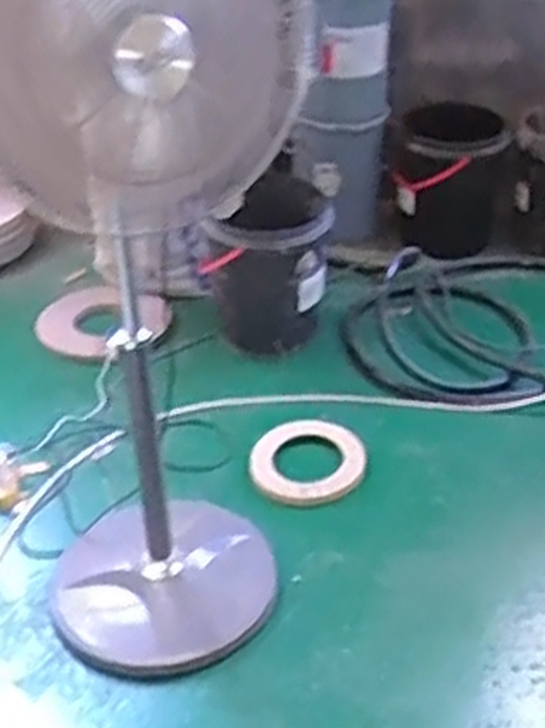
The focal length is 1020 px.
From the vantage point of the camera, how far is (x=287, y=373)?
289.9 cm

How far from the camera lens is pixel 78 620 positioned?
2012 mm

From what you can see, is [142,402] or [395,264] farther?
[395,264]

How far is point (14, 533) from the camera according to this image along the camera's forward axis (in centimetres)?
227.0

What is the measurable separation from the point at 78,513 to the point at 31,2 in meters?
1.273

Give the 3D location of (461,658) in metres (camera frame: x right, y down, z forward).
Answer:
(0.368, 0.573, 1.955)

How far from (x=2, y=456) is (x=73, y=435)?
0.997ft

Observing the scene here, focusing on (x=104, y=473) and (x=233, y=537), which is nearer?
(x=233, y=537)

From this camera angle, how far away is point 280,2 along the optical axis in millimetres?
1505

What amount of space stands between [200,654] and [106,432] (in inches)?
33.48

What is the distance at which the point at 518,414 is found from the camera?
8.892ft

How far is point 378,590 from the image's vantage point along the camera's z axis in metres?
2.077

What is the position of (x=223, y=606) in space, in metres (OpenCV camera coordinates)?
(-0.094, 0.469, 1.971)

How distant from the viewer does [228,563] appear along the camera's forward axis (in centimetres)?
205.6

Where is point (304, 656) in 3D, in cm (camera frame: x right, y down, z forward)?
(6.1, 55.9, 193.7)

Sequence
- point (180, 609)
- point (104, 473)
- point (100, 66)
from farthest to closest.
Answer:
point (104, 473) > point (180, 609) > point (100, 66)

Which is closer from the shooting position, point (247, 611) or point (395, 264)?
point (247, 611)

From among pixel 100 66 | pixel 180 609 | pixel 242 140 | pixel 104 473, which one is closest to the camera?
pixel 100 66

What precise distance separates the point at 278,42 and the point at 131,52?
28.9 centimetres

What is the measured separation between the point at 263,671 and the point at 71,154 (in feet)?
3.340

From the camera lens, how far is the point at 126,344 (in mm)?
1754

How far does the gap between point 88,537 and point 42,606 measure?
8.02 inches

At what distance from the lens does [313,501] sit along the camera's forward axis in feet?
7.402
